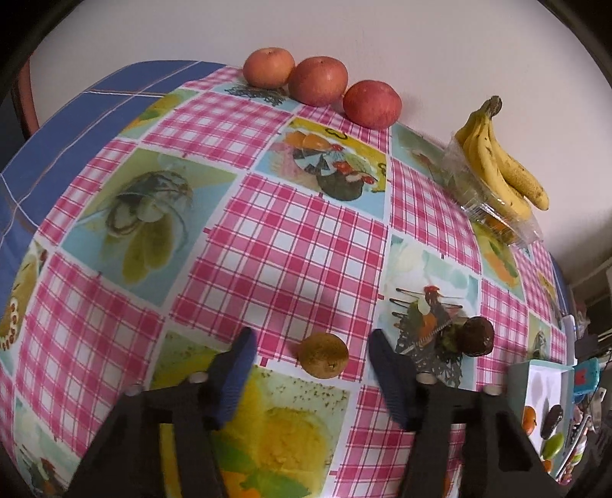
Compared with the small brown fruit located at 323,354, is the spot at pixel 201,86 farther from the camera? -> yep
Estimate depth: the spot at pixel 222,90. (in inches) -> 8.6
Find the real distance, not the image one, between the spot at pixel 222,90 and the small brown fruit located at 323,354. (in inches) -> 12.3
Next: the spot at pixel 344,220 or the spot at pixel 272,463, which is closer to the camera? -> spot at pixel 272,463
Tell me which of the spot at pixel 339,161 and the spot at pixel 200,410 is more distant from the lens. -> spot at pixel 339,161
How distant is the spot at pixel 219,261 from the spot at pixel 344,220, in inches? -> 3.7
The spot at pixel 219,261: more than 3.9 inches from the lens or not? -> yep
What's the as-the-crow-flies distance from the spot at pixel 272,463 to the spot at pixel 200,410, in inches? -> 2.9
